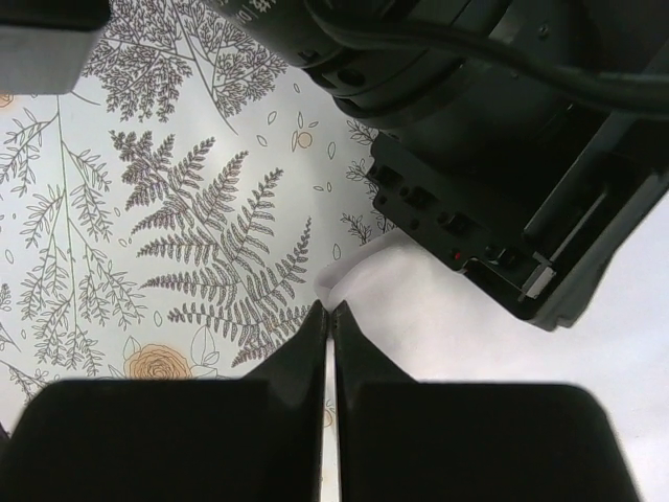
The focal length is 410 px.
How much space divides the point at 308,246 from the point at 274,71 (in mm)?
87

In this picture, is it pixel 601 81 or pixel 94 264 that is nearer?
pixel 601 81

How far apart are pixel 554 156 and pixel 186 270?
0.605ft

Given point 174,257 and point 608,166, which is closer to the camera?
point 608,166

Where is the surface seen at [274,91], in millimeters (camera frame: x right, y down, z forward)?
(-29, -79, 197)

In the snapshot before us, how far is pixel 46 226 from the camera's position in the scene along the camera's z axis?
22.2cm

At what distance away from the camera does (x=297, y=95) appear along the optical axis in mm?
197

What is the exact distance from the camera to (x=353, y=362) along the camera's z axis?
8.9cm

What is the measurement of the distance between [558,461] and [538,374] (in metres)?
0.212

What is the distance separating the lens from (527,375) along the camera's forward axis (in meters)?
0.216

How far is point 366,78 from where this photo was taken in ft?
0.286

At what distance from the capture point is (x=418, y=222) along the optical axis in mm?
139

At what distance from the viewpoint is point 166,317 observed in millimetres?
230

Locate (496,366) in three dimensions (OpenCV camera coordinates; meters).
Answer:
(0.085, 0.058, 0.215)

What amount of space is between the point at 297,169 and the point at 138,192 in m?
0.085

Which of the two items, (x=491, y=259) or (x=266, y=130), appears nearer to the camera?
(x=491, y=259)

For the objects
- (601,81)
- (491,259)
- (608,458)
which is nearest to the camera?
(608,458)

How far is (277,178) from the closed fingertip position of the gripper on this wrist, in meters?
0.087

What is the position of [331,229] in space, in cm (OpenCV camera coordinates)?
(-0.2, -1.3, 21.2)

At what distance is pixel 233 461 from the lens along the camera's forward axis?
30 millimetres

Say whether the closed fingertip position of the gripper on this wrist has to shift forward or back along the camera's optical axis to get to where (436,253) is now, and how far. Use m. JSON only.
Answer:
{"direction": "back", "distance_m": 0.019}

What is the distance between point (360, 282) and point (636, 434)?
0.178m

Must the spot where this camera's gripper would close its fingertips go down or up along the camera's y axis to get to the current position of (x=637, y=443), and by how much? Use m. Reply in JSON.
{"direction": "down", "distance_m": 0.084}

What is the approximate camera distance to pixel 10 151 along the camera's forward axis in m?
0.213

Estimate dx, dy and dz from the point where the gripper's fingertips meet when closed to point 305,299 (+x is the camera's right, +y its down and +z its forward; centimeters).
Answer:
(-1.4, 0.5, 7.4)

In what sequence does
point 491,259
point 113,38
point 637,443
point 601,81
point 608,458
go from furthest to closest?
point 637,443 > point 113,38 > point 491,259 > point 601,81 > point 608,458

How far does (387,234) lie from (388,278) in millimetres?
21
